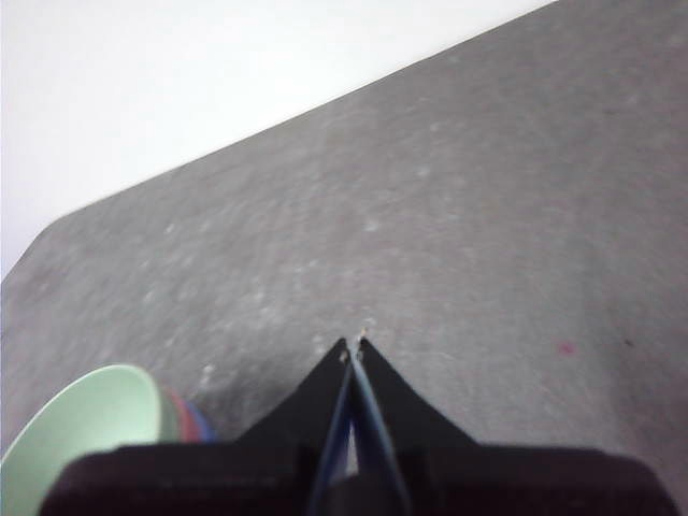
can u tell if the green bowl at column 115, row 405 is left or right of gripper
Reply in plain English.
Going by the photo, left.
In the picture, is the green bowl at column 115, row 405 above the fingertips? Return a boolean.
False.
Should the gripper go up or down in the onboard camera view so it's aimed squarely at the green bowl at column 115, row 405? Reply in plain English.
Down.
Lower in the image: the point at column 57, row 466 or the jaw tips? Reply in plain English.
The point at column 57, row 466 is lower in the image.
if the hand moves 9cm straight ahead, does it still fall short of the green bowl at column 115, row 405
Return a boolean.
true
